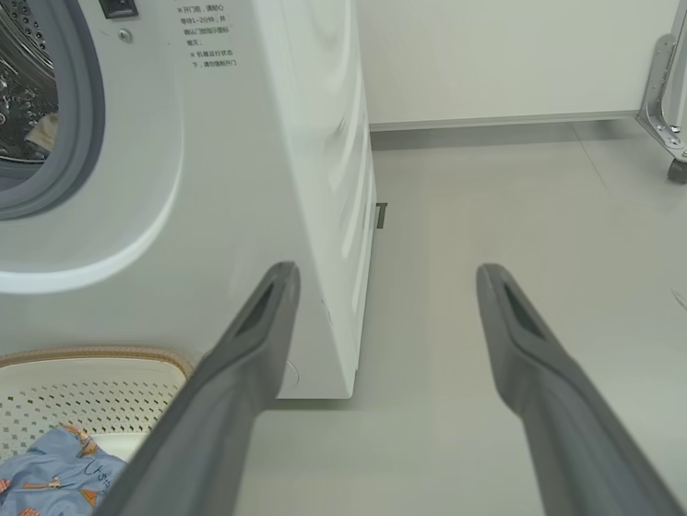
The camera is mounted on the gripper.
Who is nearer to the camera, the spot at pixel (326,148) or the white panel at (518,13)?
The spot at pixel (326,148), it seems.
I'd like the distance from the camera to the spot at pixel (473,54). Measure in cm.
About 78 cm.
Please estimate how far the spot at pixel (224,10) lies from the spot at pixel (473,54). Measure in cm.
They're about 66 cm apart.
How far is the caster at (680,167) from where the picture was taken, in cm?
It's about 74 cm away.
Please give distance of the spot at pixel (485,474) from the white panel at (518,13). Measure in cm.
Straight line: 72 cm.
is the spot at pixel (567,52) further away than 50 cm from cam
yes
